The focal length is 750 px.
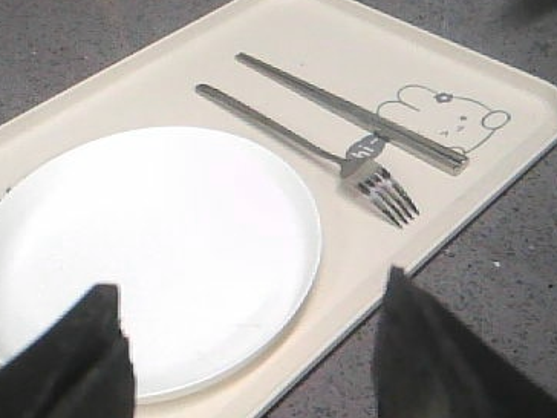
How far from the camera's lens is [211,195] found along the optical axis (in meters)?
0.428

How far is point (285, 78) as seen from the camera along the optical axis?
50.9 centimetres

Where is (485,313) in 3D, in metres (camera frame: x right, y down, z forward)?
(0.100, 0.050, 0.371)

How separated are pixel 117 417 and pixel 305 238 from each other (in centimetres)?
28.9

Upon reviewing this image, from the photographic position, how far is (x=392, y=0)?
22.69 inches

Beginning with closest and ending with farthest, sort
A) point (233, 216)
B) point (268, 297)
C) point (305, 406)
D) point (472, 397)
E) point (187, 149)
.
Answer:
point (472, 397) < point (305, 406) < point (268, 297) < point (233, 216) < point (187, 149)

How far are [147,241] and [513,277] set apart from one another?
0.192m

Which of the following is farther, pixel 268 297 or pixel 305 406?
pixel 268 297

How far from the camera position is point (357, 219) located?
415mm

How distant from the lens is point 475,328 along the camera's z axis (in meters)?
0.365

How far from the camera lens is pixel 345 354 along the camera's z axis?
0.359 m

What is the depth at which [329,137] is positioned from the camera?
0.466 meters

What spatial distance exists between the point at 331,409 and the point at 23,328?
6.10 inches

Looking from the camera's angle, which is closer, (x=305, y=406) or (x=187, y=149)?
(x=305, y=406)

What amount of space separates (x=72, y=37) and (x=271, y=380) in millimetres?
346

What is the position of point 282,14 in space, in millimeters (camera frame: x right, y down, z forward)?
(3, -149, 570)

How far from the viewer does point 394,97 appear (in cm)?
49.0

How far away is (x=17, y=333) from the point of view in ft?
1.205

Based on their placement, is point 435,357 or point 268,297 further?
point 268,297

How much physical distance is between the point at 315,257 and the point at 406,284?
265mm

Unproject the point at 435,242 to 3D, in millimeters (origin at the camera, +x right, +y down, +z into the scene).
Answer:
(81, 17, 394)

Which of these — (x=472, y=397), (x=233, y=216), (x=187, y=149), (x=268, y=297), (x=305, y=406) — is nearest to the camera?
(x=472, y=397)

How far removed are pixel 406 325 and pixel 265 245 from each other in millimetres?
290
